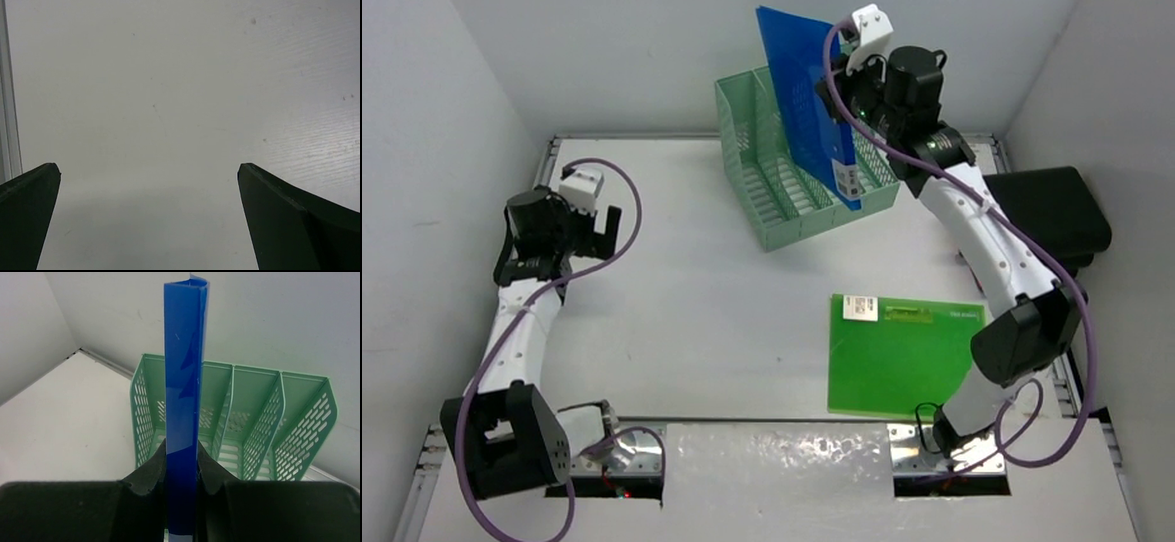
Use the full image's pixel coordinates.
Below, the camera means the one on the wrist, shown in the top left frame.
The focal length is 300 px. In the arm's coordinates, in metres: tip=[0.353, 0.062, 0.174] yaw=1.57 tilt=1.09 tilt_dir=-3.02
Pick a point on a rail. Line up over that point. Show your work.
Rail: at (5, 102)
Where the gripper would land: (192, 183)
Offset right in the image ≈ -0.256 m
Offset up in the image ≈ 0.113 m
Image right, in the arm's axes = (cos(yaw), sin(yaw)) = (cos(1.57), sin(1.57)) = (0.001, 1.000)
Image up, in the arm's axes = (-sin(yaw), cos(yaw)) = (-1.000, 0.001)
Move = offset right * image right + offset up * image up = -0.256 * (0.001, 1.000) + 0.113 * (-1.000, 0.001) = (-0.113, -0.256) m
Target = tip + move = (0.353, 0.062) + (-0.113, -0.256) = (0.240, -0.194) m
Length of the move = sqrt((-0.113)^2 + (-0.256)^2) = 0.280 m
Lined up to begin with (within 0.02 m)? 0.280 >= 0.02, so no
